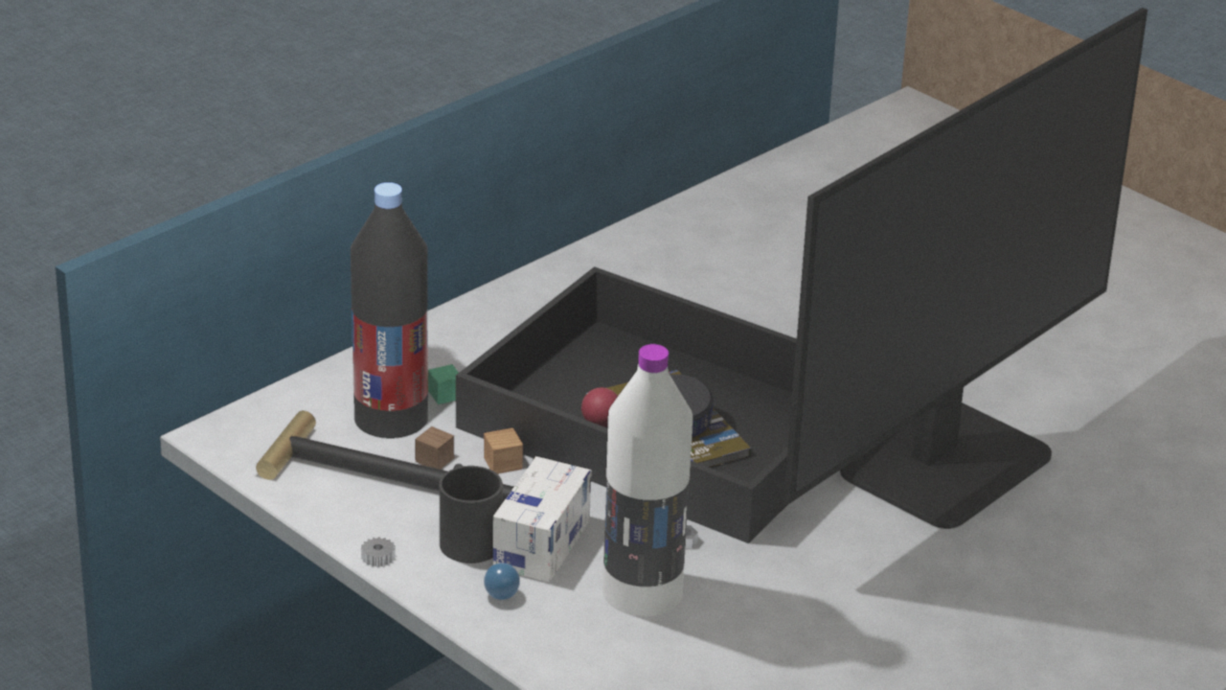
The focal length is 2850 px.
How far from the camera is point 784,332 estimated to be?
3567 mm

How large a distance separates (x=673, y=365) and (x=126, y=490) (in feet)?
2.31

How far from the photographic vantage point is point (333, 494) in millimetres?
3247

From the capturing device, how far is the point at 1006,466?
331.8 centimetres

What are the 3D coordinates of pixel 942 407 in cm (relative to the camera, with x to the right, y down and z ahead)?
(38.0, 7.2, 328.4)

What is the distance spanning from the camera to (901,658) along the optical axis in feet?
9.94

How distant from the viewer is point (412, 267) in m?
3.23

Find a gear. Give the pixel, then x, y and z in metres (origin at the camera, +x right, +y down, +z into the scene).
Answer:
(377, 552), at (-0.259, 0.228, 3.135)

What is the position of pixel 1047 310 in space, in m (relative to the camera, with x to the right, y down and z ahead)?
(0.513, -0.040, 3.368)

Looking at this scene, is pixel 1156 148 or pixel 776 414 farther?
pixel 1156 148

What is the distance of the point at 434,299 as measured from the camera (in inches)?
150.77

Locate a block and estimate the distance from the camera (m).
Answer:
(503,450), 3.274 m

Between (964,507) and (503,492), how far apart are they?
52.5 cm

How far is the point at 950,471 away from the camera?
330.5 cm

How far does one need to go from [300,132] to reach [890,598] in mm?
2645

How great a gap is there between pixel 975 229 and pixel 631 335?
55.4 cm

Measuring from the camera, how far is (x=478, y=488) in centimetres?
317.1

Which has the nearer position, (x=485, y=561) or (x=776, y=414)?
(x=485, y=561)

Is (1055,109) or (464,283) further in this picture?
(464,283)
